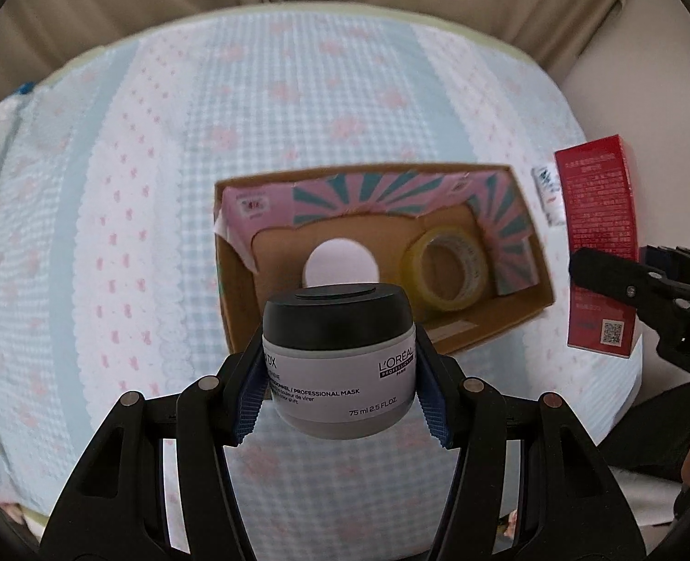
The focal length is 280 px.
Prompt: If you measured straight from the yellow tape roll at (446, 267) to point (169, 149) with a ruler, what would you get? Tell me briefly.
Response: They're about 40.5 cm apart.

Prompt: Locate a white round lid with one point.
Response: (340, 263)

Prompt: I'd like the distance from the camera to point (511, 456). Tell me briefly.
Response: The camera is 30.4 cm from point (511, 456).

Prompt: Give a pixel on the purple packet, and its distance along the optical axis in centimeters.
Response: This image doesn't seem to have a purple packet in it.

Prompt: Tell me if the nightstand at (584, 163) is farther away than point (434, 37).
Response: This image doesn't seem to have a nightstand in it.

